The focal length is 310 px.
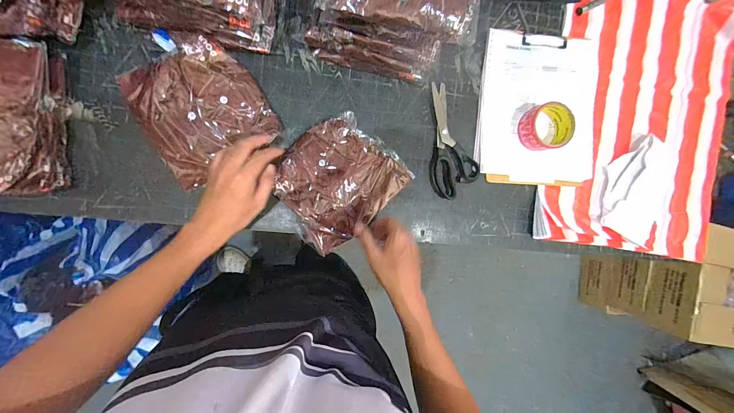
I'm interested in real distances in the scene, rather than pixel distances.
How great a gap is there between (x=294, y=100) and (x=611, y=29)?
26.16 inches

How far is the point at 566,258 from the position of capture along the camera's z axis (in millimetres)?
1550

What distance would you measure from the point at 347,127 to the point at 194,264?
32.6 centimetres

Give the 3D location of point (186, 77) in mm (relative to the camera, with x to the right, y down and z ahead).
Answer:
(-288, -205, 499)

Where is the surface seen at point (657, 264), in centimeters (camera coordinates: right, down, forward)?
(114.3, 22.9, 123.2)

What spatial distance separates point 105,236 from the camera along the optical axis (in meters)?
0.74

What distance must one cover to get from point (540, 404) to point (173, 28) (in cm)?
213.6

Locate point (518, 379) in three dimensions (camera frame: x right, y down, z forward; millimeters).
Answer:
(765, 870, 1578)

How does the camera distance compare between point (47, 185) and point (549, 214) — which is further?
point (549, 214)

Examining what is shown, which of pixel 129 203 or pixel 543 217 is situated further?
pixel 543 217

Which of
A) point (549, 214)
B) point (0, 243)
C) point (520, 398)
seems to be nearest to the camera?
point (549, 214)

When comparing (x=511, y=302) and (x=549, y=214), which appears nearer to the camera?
(x=549, y=214)

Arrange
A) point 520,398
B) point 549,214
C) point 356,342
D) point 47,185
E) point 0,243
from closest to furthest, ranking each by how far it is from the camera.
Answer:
point 356,342 → point 47,185 → point 549,214 → point 0,243 → point 520,398

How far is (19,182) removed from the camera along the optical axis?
45.0 cm

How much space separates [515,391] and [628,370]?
653mm

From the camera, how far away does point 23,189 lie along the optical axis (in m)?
0.46

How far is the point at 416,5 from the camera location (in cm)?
41.5

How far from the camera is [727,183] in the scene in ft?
6.02

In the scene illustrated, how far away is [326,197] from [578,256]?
59.42 inches

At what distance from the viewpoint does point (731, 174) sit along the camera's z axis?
71.19 inches

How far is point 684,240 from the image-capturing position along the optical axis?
680 millimetres

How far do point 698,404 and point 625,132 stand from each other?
1.85 metres

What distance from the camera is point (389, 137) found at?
0.60 meters
